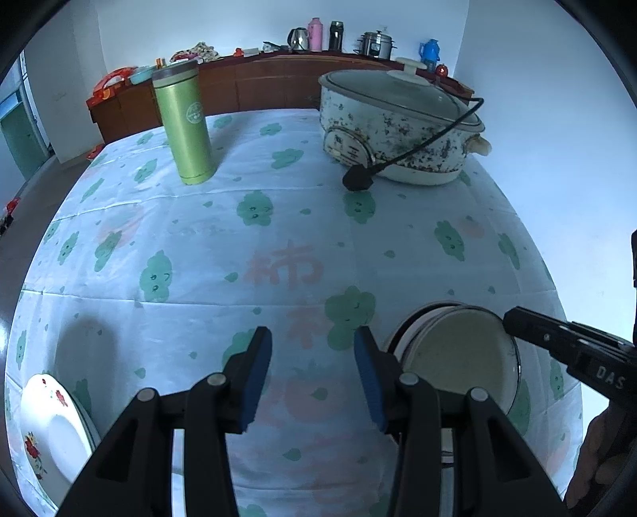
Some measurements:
(1) what depth is the spot at (430, 123) at
Give it in mm. Roughly is fine. Digits only.
Solution: 232
(2) The spot at (268, 382) to the spot at (311, 389), how far? Give it in mm. Roughly is fine. Digits only.
Solution: 36
(3) What is the distance between the camera and the spot at (268, 382)? Give it in mm. Roughly is fine. Digits only.
Solution: 188
(4) What distance separates the spot at (477, 234) from the camera? Give it in mm. Roughly is fine. Digits only.
Solution: 293
(5) Estimate depth: the spot at (194, 222). Give it in mm. Roughly is fine. Digits only.
Solution: 277
(6) distance from camera to the spot at (199, 393)? Give it in mm. Roughly is fine. Digits only.
Solution: 69
